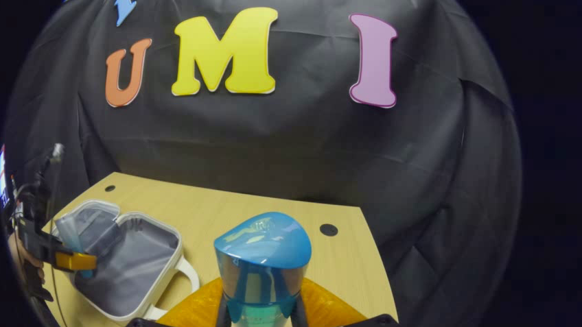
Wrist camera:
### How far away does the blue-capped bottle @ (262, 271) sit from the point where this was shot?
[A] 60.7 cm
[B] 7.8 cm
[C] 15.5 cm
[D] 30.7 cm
B

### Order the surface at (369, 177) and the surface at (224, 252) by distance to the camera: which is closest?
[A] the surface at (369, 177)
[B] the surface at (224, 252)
B

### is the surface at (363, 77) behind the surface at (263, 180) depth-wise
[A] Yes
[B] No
B

